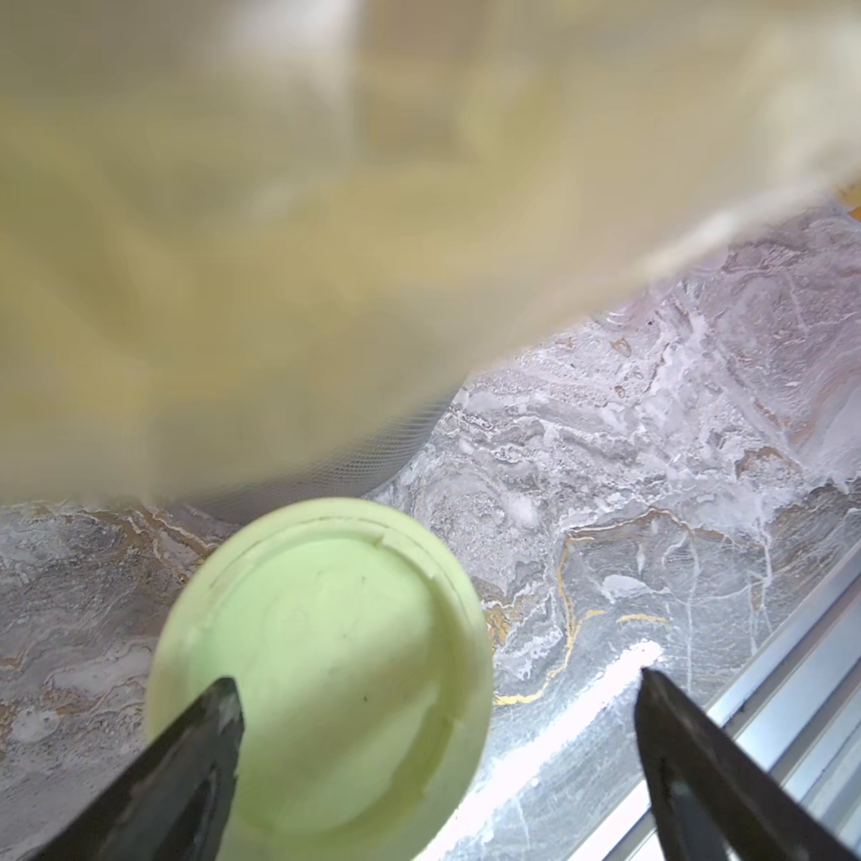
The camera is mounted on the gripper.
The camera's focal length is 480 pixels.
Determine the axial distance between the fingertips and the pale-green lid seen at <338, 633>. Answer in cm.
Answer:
2.9
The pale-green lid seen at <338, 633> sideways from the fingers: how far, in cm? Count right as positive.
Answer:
-2.7
